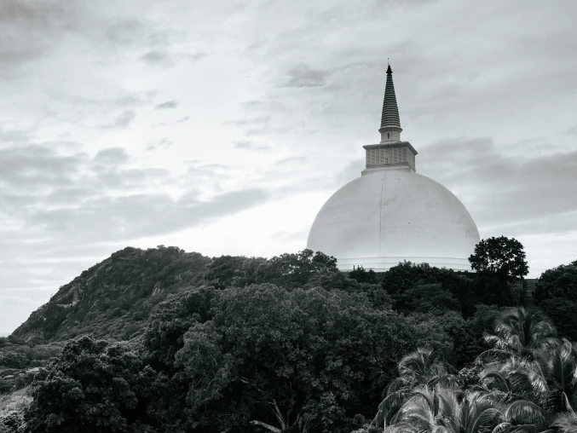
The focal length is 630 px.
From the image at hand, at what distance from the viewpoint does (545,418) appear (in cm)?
1862

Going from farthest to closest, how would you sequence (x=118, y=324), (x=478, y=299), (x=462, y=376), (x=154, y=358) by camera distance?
1. (x=118, y=324)
2. (x=478, y=299)
3. (x=154, y=358)
4. (x=462, y=376)

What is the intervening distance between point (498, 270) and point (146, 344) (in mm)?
25952

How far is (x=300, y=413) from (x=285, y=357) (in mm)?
2854

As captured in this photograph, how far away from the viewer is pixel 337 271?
46.9 m

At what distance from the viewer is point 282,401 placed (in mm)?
32219

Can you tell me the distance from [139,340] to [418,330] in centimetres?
1707

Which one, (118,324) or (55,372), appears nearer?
(55,372)

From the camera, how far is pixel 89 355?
101 feet

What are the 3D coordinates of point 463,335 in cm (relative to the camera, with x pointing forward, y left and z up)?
(3653, -998, -680)

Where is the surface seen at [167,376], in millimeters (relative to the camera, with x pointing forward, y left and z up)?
(32486, 6225, -8221)

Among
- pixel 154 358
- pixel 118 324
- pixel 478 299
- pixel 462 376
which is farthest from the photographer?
pixel 118 324

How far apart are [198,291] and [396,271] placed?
17851 millimetres

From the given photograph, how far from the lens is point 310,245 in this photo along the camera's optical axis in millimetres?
59221

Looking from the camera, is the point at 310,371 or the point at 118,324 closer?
the point at 310,371

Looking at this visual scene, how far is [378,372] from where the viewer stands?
1225 inches

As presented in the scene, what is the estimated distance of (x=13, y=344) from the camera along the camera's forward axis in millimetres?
58410

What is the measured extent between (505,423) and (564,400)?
3.24 meters

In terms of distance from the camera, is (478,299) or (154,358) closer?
(154,358)

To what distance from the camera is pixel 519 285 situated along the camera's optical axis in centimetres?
5120

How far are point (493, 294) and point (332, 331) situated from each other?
18.6m

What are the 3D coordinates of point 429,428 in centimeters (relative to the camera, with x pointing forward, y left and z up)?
(1811, -399, -602)

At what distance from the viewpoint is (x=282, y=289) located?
3428 centimetres
